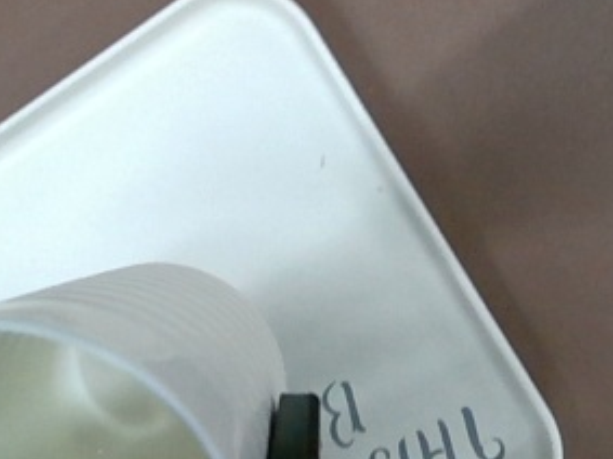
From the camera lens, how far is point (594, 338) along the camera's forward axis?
29.6 cm

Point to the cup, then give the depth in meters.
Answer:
[20,434], 0.191 meters

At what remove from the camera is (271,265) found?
0.313m

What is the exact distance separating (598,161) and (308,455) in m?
0.181

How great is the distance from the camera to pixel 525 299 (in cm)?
29.8

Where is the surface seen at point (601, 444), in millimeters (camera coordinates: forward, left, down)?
(304, -105, 76)

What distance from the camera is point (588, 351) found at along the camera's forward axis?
0.298 metres

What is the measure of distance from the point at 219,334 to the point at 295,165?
13.5 cm

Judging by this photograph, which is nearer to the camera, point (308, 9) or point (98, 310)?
point (98, 310)

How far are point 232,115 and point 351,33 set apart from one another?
2.06 inches

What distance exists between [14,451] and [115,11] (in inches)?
6.86

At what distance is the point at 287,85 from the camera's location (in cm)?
29.5

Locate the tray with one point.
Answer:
(237, 154)

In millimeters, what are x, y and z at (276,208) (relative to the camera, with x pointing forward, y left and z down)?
(308, 11, -8)

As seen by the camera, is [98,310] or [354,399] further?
[354,399]

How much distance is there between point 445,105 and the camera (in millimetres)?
288

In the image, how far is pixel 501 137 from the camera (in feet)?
0.939

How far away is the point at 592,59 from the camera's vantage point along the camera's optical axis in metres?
0.273

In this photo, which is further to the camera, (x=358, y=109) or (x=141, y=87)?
(x=141, y=87)
